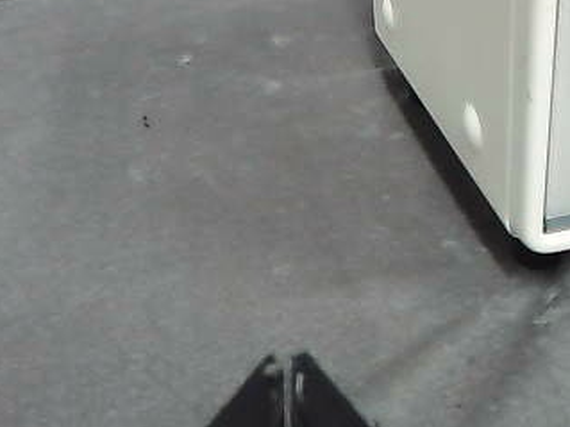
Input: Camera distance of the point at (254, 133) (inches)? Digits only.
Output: 17
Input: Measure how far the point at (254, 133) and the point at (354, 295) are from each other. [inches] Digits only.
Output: 6
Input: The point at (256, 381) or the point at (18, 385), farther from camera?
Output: point at (18, 385)
